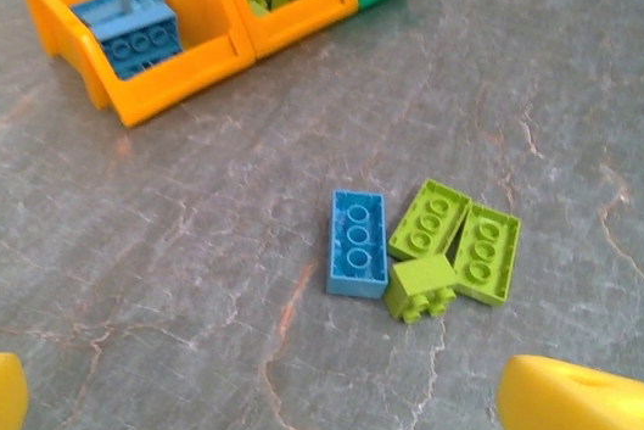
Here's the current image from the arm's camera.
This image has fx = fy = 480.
Operator: are your jaws right of the blue lego seen at (x=359, y=256)? Yes or no?
Robot: no
Operator: Which sideways direction, as seen in the image, moves the gripper toward the lime green lego seen at (x=429, y=225)?
Robot: right
Operator: If the gripper moves 0.09 m forward, will its fingertips undershoot the blue lego seen at (x=359, y=256)? Yes or no?
Robot: yes
